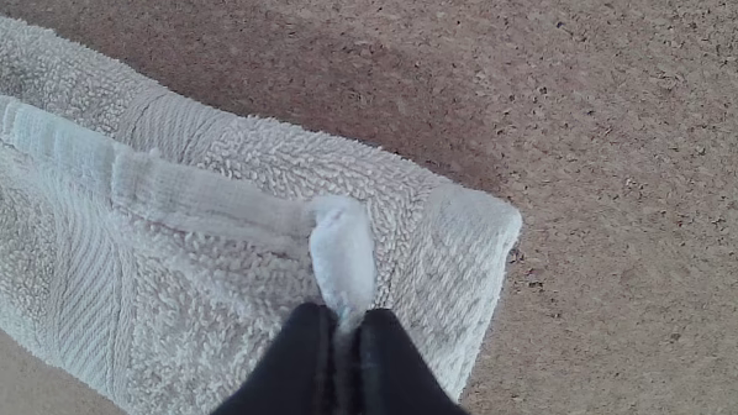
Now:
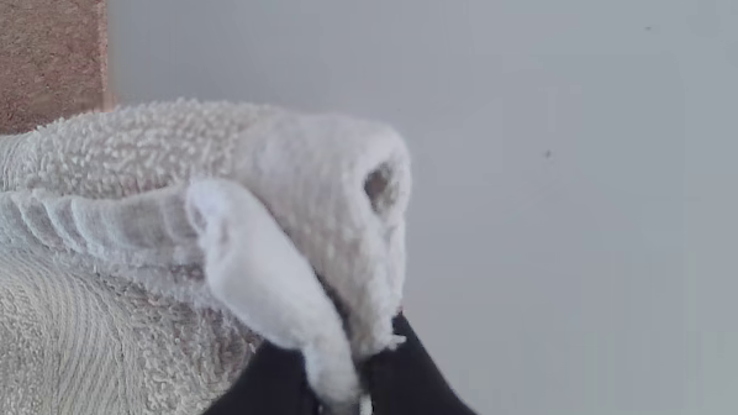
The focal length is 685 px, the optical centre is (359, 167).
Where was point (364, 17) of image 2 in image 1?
out of view
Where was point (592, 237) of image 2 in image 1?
out of view
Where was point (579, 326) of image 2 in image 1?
out of view
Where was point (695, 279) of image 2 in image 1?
out of view
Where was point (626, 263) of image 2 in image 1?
out of view
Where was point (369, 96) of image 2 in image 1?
out of view
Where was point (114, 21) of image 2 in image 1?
out of view
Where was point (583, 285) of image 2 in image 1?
out of view
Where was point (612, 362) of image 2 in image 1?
out of view
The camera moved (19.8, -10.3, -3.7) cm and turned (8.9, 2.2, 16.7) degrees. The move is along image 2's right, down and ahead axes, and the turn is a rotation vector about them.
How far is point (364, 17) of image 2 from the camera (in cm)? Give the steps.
Match in image 1: out of view, so can't triangulate
Depth ≈ 12.6 cm
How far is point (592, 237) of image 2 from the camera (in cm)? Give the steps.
Match in image 1: out of view, so can't triangulate
Depth ≈ 11.7 cm
